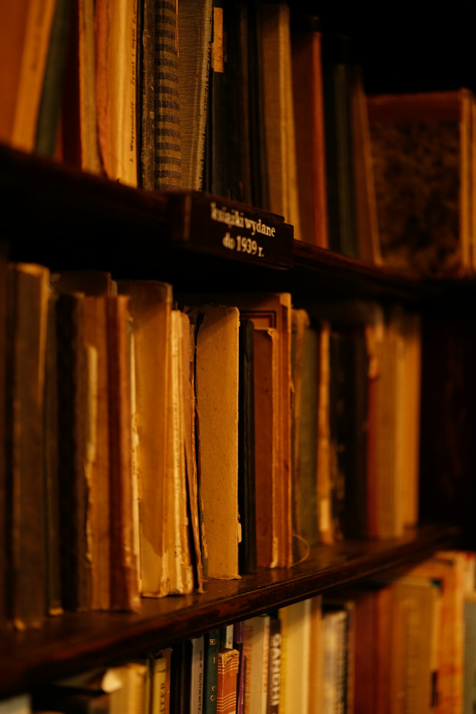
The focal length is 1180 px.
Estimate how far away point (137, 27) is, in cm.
77.8
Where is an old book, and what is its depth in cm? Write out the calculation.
Location: (25, 442)
Endpoints: (23, 628), (25, 265)
Size in pixels = sqrt((25 - 23)^2 + (628 - 265)^2) = 363 px
Real size: about 20.4 cm
Depth = focal length * real size / size in pixels = 1180 * 20.4 / 363 = 66.3 cm
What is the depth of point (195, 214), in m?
0.72
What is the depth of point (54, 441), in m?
0.70
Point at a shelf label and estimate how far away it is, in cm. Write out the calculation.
Location: (230, 229)
Endpoints: (170, 211), (291, 248)
Size in pixels = sqrt((291 - 170)^2 + (248 - 211)^2) = 127 px
Real size: about 8.1 cm
Depth = focal length * real size / size in pixels = 1180 * 8.1 / 127 = 75.3 cm
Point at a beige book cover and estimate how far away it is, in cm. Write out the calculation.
Location: (151, 422)
Endpoints: (148, 281), (155, 595)
Size in pixels = sqrt((155 - 148)^2 + (595 - 281)^2) = 314 px
Real size: about 20.5 cm
Depth = focal length * real size / size in pixels = 1180 * 20.5 / 314 = 77.0 cm
